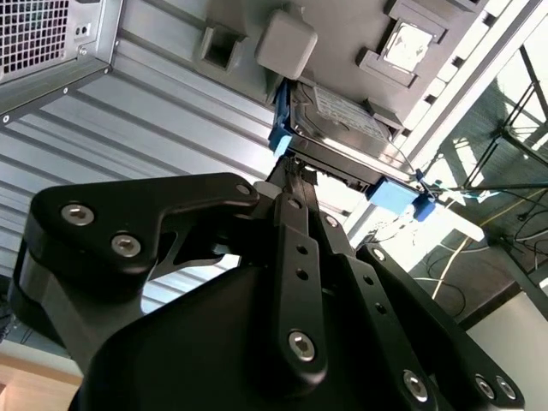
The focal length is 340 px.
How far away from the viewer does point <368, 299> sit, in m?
0.086 meters.
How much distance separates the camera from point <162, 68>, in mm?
335 millimeters.
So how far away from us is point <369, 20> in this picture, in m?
0.297 meters.
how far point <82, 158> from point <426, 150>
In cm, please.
39.2 centimeters.
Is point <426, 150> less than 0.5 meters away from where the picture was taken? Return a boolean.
True
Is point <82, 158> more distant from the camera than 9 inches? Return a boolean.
True
